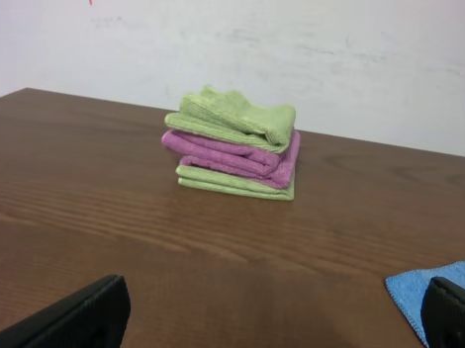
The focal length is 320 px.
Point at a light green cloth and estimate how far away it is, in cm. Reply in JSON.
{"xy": [218, 115], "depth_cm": 38.8}
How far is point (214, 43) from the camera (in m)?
0.611
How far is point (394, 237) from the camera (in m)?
0.386
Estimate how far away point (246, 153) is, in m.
0.394
